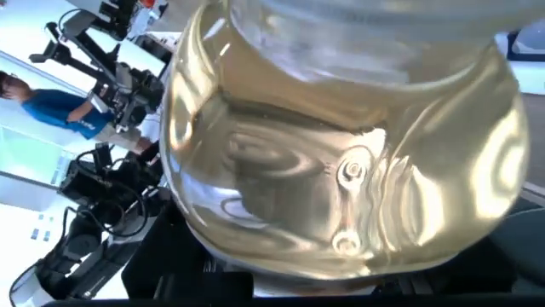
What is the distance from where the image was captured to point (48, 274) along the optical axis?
0.503 metres

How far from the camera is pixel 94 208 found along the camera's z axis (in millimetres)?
535

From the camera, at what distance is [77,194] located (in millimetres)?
520

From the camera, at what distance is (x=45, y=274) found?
0.501 metres

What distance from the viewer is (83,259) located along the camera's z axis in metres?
0.519

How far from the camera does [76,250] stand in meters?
0.506

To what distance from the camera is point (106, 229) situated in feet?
1.731

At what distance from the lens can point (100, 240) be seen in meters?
0.522
